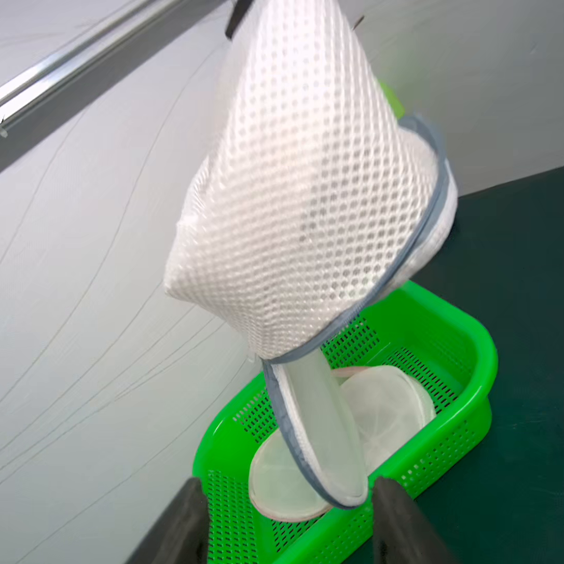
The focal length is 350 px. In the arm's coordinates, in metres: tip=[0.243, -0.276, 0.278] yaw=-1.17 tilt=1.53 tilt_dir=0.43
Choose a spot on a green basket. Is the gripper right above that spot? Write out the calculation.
Green basket: pixel (485, 377)
Spot straight below the gripper: below the picture
Offset right in the picture ≈ 0.059 m
Offset up in the picture ≈ 0.158 m
Picture right, in the arm's axes = (cos(yaw), sin(yaw)) = (cos(-1.17), sin(-1.17)) = (0.390, -0.921)
Picture up, in the arm's axes = (-sin(yaw), cos(yaw)) = (0.921, 0.390)
Move = offset right × picture right + offset up × picture up = 0.059 × (0.390, -0.921) + 0.158 × (0.921, 0.390) = (0.169, 0.007) m
Goal = tip + move = (0.243, -0.276) + (0.169, 0.007) = (0.412, -0.269) m
Distance to move = √(0.169² + 0.007²) = 0.169 m
Lined up (within 0.02 m)? 0.169 ≥ 0.02, so no
